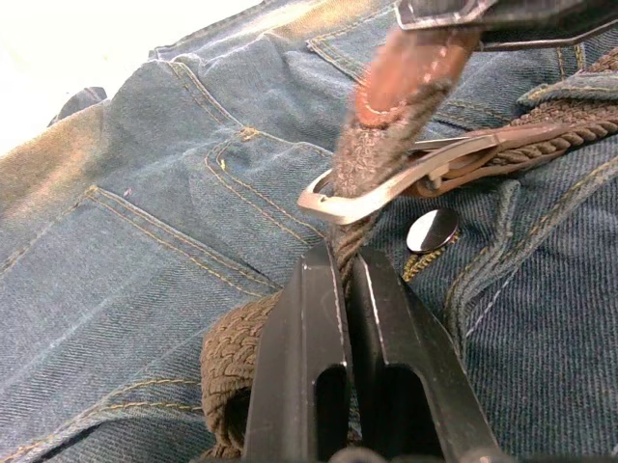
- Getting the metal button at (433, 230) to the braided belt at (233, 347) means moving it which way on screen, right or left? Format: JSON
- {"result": "left"}
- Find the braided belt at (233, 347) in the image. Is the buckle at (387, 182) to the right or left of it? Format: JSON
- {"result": "right"}
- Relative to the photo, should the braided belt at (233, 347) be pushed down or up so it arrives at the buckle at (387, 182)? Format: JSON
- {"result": "up"}
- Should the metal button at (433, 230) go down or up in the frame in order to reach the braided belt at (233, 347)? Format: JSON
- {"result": "down"}
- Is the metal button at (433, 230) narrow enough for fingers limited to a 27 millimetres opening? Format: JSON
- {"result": true}
